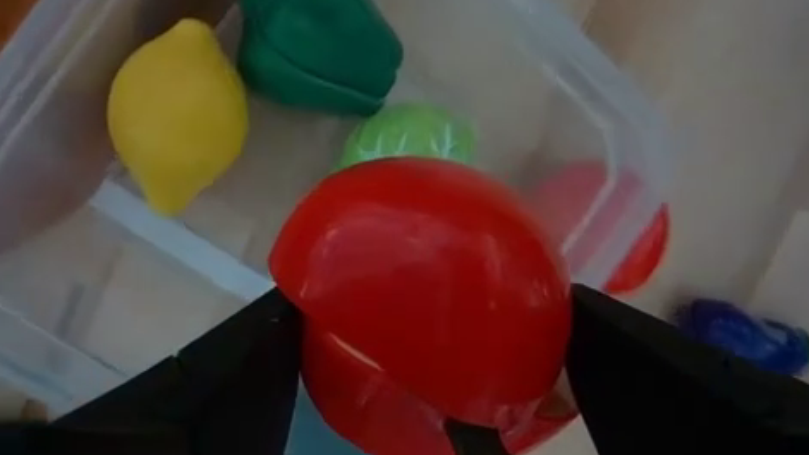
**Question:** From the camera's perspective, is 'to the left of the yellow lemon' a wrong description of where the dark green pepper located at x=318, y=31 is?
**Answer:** yes

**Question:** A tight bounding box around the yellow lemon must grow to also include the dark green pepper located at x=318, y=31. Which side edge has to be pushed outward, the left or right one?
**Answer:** right

